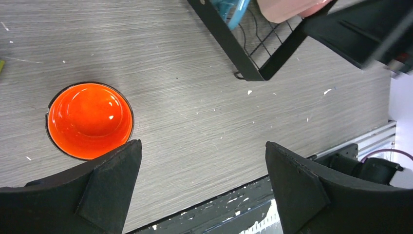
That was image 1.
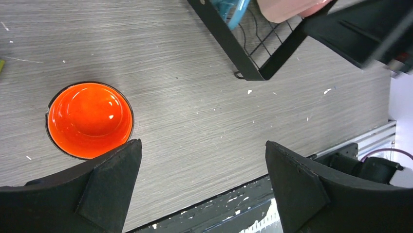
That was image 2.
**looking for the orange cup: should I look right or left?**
left

